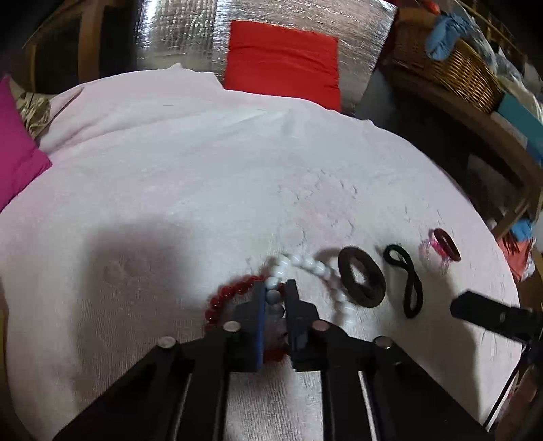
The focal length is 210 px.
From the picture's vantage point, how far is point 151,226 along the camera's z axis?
0.469 feet

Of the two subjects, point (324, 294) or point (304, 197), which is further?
point (304, 197)

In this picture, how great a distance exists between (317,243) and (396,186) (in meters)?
0.189

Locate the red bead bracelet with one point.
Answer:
[230,295]

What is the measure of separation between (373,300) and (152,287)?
0.148m

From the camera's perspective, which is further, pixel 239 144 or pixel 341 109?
pixel 341 109

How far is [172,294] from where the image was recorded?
11.7 centimetres

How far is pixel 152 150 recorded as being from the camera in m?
0.213

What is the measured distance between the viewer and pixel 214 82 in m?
0.364

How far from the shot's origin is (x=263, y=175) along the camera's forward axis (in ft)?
0.668

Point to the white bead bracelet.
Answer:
[319,267]

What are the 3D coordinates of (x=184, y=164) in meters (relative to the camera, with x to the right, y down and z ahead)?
(-0.091, -0.073, 0.198)

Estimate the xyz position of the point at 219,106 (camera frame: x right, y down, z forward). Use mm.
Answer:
(-97, -238, 332)

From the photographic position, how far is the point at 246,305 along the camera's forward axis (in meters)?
0.095

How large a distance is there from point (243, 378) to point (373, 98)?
1.090 meters

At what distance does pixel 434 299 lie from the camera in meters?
0.144

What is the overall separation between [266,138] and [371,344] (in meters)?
0.267

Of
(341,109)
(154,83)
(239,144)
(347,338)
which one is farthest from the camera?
(341,109)

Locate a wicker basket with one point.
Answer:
[451, 64]

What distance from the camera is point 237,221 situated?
0.161m
